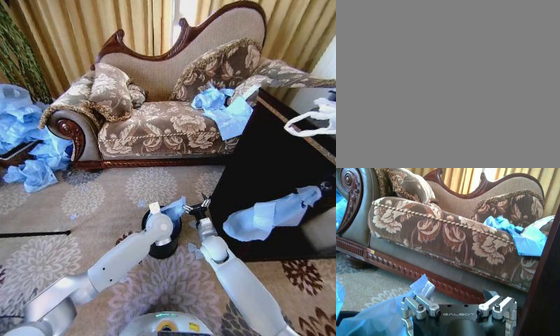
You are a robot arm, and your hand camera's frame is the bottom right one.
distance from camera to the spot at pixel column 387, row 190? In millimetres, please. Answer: About 802 millimetres
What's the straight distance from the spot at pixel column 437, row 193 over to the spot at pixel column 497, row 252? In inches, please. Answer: About 45 inches
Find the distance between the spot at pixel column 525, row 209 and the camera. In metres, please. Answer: About 1.21 metres
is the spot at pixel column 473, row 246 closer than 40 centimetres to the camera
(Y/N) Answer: N
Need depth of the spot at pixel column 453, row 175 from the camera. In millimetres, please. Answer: About 2130 millimetres
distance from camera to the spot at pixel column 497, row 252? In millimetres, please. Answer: About 630 millimetres
